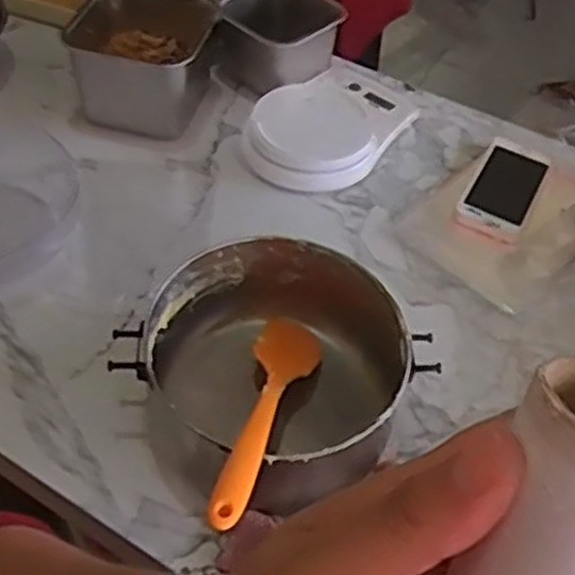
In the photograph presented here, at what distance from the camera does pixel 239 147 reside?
82.6 centimetres

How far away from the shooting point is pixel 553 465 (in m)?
0.169

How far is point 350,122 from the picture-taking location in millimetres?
775

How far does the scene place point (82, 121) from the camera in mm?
828

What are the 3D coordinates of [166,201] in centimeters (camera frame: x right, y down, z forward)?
(-12.0, -8.5, 77.0)

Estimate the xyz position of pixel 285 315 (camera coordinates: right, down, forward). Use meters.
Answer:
(-0.002, 0.023, 0.668)

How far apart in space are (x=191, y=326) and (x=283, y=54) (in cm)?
32.6

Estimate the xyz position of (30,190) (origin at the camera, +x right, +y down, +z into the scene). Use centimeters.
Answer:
(-25.6, -9.7, 76.9)

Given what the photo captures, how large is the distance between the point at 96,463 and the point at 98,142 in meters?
0.361

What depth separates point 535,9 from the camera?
2429 mm

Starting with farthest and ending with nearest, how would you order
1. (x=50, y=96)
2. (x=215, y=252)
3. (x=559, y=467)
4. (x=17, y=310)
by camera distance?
(x=50, y=96), (x=17, y=310), (x=215, y=252), (x=559, y=467)

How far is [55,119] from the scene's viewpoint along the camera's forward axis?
837 millimetres

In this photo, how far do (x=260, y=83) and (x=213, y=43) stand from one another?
9.5 centimetres

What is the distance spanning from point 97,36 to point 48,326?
0.328 meters

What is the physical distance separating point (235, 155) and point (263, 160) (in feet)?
0.147

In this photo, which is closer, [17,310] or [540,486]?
[540,486]

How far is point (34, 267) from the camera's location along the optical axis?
0.673 meters

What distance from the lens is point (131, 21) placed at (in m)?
0.811

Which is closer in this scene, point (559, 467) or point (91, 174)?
point (559, 467)

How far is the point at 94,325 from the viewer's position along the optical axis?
2.179ft

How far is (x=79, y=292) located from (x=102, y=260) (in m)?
0.052

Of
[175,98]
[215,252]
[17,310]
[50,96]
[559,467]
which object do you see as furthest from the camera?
[50,96]

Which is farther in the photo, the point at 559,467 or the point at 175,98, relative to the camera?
the point at 175,98
